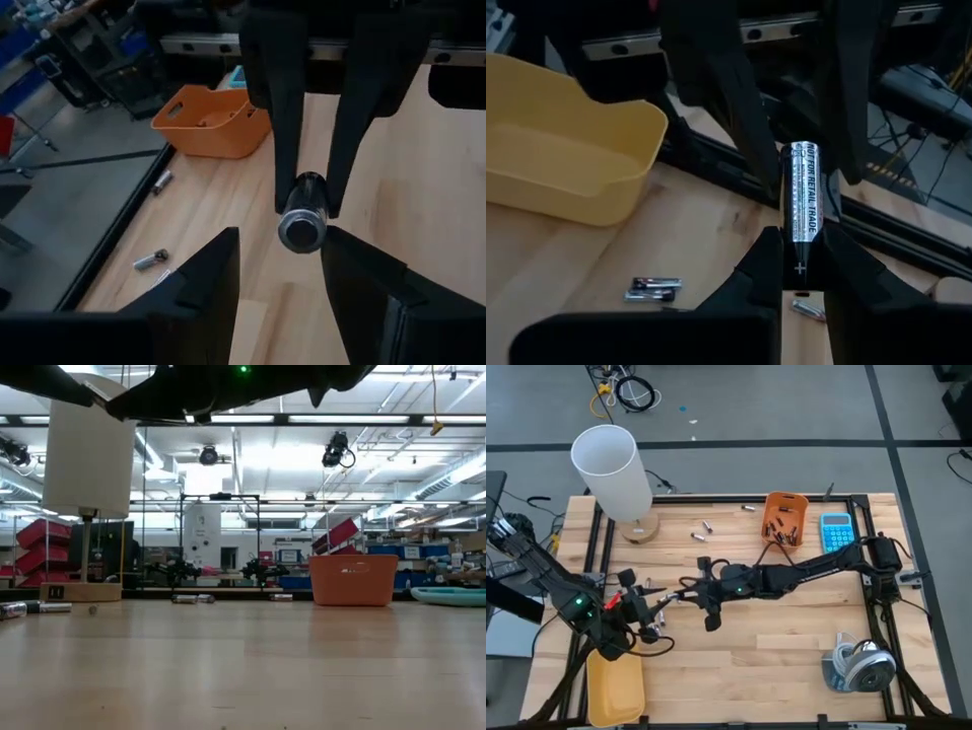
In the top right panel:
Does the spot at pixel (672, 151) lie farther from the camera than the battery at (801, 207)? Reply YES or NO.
YES
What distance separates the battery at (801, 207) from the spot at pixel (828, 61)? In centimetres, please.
Approximately 7.3 centimetres
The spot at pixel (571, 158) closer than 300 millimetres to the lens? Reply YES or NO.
NO
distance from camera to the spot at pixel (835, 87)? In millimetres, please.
Approximately 133 millimetres
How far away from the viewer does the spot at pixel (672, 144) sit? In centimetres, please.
Approximately 43.7 centimetres
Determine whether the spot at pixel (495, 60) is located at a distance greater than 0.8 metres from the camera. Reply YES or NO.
NO
